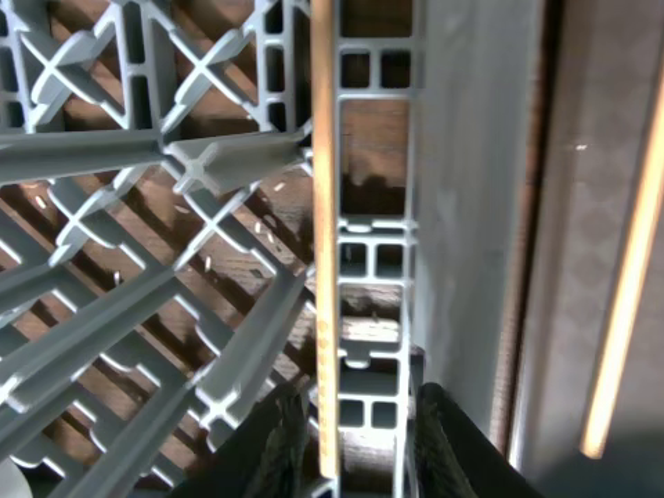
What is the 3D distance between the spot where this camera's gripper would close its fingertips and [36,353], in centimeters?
8.0

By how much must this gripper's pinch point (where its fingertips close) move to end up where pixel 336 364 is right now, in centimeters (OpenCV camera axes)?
(-0.1, 1.1, 7.9)

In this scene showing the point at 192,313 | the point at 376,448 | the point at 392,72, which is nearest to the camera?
the point at 392,72

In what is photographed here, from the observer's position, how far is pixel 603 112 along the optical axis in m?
0.154

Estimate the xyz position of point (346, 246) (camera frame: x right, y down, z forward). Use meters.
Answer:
(0.006, -0.001, 0.169)

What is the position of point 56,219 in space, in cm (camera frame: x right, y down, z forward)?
(-11.5, -1.2, 19.2)

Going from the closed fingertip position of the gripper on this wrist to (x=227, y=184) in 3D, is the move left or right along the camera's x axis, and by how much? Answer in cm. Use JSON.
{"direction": "left", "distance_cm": 2.4}

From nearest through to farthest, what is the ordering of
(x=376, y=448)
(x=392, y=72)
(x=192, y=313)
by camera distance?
1. (x=392, y=72)
2. (x=192, y=313)
3. (x=376, y=448)

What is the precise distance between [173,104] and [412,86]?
85 millimetres

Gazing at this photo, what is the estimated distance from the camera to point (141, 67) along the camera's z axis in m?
0.157

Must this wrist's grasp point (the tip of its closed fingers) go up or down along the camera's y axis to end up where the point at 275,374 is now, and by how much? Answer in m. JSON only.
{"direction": "down", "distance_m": 0.020}

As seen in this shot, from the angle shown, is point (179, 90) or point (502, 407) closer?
point (179, 90)

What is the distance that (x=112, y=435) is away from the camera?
0.199 m

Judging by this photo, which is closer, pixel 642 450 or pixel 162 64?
pixel 162 64

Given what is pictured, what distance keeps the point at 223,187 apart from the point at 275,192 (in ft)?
0.282

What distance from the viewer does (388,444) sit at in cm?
19.8

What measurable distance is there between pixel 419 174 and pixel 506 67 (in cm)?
4.6

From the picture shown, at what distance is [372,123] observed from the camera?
0.526 feet

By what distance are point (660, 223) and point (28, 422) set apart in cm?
25.3

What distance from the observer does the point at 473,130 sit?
15.3 centimetres

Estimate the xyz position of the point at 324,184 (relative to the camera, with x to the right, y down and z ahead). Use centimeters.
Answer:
(-0.2, -2.2, 15.4)

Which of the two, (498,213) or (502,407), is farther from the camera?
(502,407)

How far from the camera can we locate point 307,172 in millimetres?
162

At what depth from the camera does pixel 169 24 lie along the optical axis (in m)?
0.152

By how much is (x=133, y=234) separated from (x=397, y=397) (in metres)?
0.126

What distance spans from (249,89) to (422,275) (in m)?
0.091

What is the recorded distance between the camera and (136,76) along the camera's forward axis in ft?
0.522
